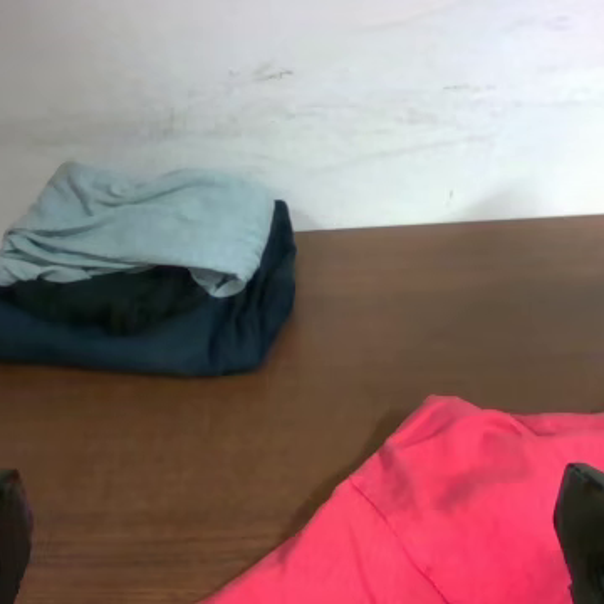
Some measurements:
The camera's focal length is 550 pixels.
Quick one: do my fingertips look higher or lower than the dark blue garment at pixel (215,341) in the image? In the image, the fingertips appear lower than the dark blue garment at pixel (215,341).
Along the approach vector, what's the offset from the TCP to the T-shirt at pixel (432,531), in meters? 0.119 meters from the fingertips.
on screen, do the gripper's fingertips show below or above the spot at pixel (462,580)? The gripper's fingertips appear above the spot at pixel (462,580) in the photo.
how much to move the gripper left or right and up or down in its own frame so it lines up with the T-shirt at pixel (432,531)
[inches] To line the gripper up with the T-shirt at pixel (432,531) in its own frame, it should move 2.6 inches to the right and 5.7 inches down.
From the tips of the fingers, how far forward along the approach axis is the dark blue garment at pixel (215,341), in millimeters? 275 millimeters.
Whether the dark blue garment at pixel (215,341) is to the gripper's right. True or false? false
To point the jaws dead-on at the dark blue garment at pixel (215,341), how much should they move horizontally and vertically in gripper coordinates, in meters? Move the gripper 0.059 meters to the left and 0.129 meters down.
